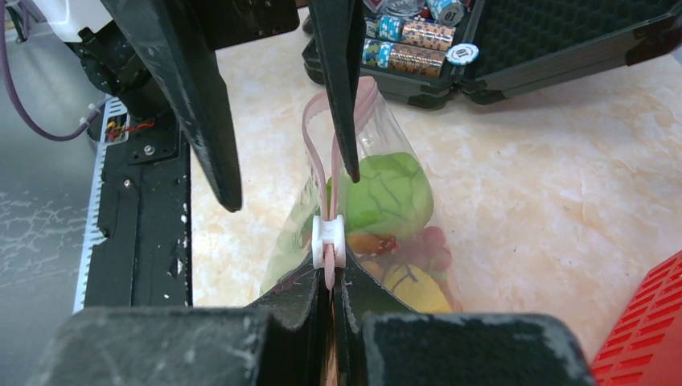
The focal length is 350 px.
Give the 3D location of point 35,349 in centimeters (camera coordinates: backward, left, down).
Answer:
(-36.6, 32.5, 16.4)

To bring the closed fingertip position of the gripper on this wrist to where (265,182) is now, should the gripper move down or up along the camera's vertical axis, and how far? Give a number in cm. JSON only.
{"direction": "up", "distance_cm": 3.7}

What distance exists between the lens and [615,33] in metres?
0.309

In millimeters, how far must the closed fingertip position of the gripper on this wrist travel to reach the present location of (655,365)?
232

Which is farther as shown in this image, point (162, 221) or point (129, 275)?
point (162, 221)

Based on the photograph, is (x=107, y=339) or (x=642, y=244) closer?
(x=107, y=339)

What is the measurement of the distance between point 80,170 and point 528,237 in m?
0.586

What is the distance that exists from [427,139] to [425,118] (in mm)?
35

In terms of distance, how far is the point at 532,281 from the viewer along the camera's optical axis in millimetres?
364

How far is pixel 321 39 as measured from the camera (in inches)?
3.97

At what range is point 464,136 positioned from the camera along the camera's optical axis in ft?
1.505

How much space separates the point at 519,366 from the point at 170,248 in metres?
0.444

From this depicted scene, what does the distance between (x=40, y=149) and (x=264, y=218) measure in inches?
14.52

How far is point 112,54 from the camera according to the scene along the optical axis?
15.64 inches

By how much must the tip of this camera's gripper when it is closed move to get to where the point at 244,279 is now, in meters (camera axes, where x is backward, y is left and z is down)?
(-0.242, 0.105, 0.074)

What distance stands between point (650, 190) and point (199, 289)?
532 mm

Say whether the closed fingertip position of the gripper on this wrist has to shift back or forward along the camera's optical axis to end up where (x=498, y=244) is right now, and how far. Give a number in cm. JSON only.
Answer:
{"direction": "forward", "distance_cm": 23.7}

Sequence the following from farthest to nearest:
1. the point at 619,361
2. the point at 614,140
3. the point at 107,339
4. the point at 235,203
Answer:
the point at 614,140, the point at 619,361, the point at 235,203, the point at 107,339

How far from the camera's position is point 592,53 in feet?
1.078

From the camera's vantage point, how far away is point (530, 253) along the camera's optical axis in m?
0.378

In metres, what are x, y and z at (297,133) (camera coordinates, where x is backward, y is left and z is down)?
(-0.483, 0.061, -0.085)

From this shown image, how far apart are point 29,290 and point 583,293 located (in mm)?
611

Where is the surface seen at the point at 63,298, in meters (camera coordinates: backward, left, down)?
(-0.390, 0.315, 0.117)

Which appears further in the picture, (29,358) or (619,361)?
(29,358)

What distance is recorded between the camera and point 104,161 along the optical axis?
18.97 inches

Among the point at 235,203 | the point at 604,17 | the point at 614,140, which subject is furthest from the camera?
the point at 614,140

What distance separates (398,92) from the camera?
467 millimetres
